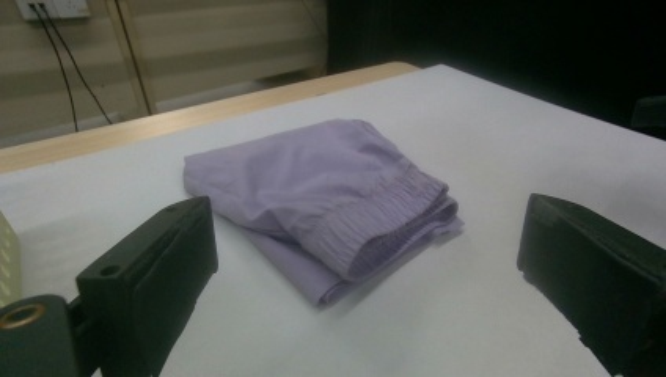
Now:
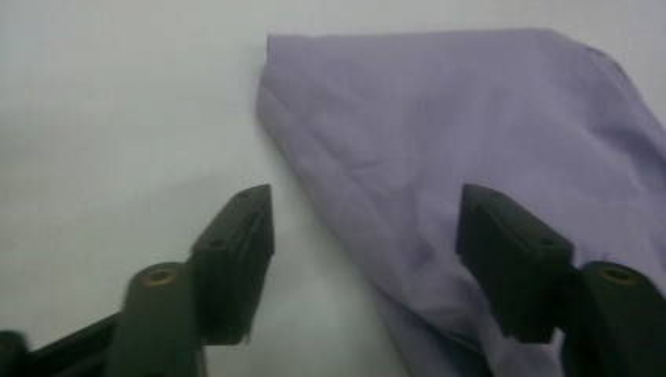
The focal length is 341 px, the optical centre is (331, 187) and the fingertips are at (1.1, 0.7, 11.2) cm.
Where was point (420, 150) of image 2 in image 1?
[257, 172]
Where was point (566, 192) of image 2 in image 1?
[342, 175]
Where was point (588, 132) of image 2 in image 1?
[354, 152]
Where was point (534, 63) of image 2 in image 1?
[326, 133]
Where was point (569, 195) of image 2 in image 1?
[344, 175]
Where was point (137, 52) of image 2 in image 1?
[122, 180]
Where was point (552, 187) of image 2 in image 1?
[334, 175]
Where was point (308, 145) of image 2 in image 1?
[206, 188]
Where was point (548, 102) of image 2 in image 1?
[332, 146]
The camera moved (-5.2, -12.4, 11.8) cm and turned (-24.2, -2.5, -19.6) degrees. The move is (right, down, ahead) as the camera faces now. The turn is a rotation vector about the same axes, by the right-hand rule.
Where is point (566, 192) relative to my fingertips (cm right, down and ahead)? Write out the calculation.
Match in image 1: (342, 175)
Lens distortion: small
Corrected for the turn = (342, 175) rotated by (24.2, 2.5, 19.6) degrees = (389, 30)
Parallax in x = 389 - 566 = -177 px
Pixels from centre = 389 - 331 = 58 px
Depth = (focal length * move right - pixels from centre * move ahead) / parallax = (341 * (-5.2) - 58 * 11.8) / (-177) = (-1773.2 - 684.4) / (-177) = -2457.6 / (-177) = 13.9 cm
Right of the camera = (x - centre x) * depth / focal length = (566 - 331) * 13.9 / 341 = 9.6 cm
Down from the camera = (y - centre y) * depth / focal length = (192 - 187) * 13.9 / 341 = 0.2 cm
From the fingertips = (right, down, depth) - fingertips = (9.6, 0.2, 13.9) - (1.1, 0.7, 11.2) = (8.5, -0.5, 2.7) cm
Is that point where the fingertips would close? no
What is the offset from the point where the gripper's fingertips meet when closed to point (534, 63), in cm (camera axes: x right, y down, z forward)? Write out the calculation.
Match in image 1: (326, 133)
Lens distortion: small
Corrected for the turn = (326, 133) rotated by (24.2, 2.5, 19.6) degrees = (391, -28)
Parallax in x = 391 - 534 = -143 px
Pixels from centre = 391 - 331 = 60 px
Depth = (focal length * move right - pixels from centre * move ahead) / parallax = (341 * (-5.2) - 60 * 11.8) / (-143) = (-1773.2 - 708) / (-143) = -2481.2 / (-143) = 17.4 cm
Right of the camera = (x - centre x) * depth / focal length = (534 - 331) * 17.4 / 341 = 10.4 cm
Down from the camera = (y - centre y) * depth / focal length = (63 - 187) * 17.4 / 341 = -6.3 cm
From the fingertips = (right, down, depth) - fingertips = (10.4, -6.3, 17.4) - (1.1, 0.7, 11.2) = (9.3, -7.0, 6.2) cm
Is that point where the fingertips would close? no
